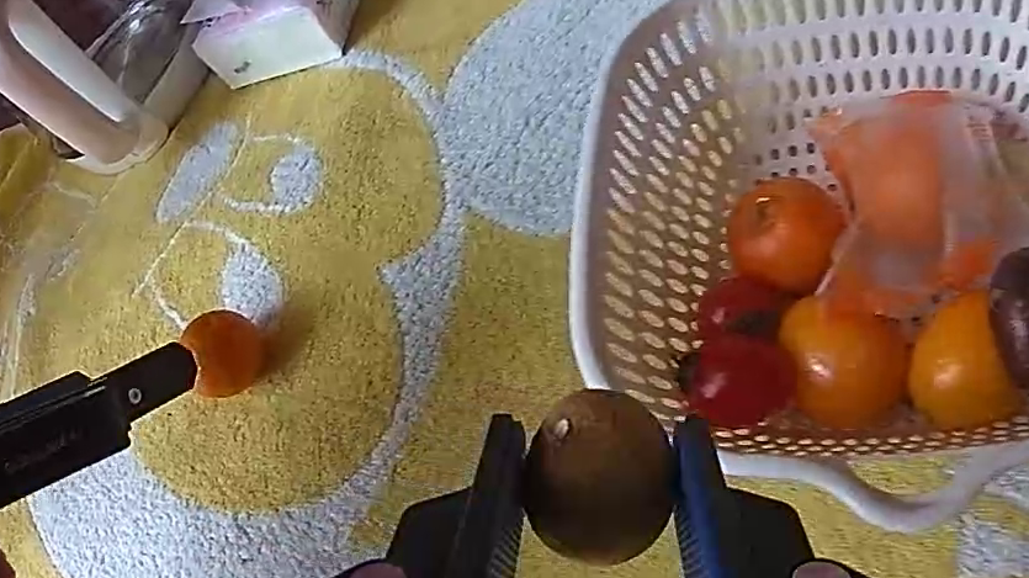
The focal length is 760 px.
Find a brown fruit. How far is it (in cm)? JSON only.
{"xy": [597, 464], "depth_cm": 11.3}
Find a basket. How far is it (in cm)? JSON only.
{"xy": [706, 101], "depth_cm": 26.5}
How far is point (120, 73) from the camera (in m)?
0.45
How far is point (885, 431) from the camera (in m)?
0.20
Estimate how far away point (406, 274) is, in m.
0.31
